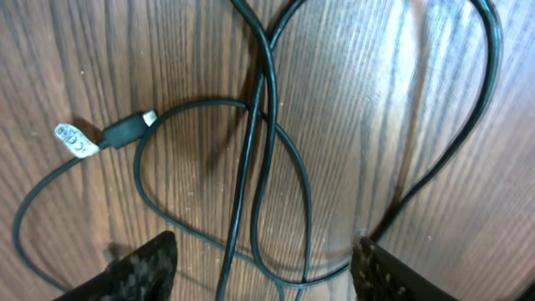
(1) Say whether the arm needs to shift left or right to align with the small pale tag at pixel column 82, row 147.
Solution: Left
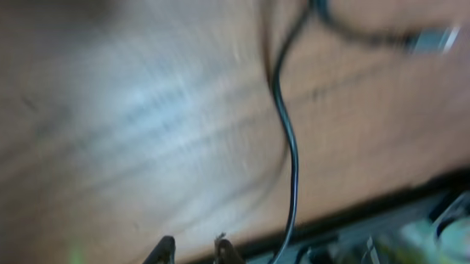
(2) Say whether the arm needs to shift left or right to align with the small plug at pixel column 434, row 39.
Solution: Right
